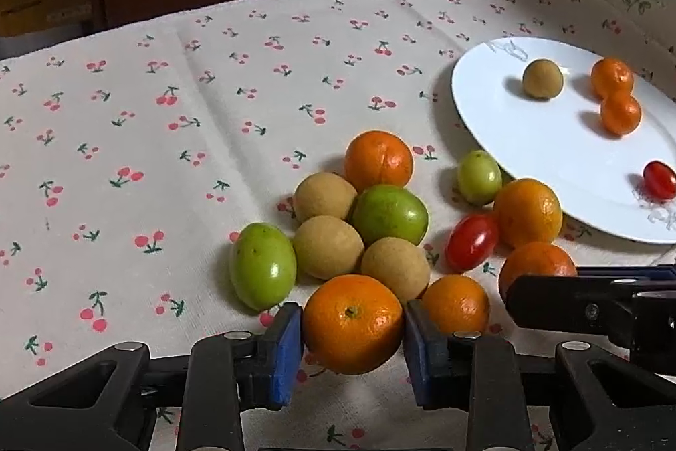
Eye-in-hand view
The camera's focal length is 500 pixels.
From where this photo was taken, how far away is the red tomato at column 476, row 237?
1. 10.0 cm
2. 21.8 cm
2
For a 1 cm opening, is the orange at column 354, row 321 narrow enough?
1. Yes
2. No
2
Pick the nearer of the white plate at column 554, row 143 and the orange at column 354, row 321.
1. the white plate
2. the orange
2
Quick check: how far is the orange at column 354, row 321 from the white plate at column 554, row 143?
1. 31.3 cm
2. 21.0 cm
2
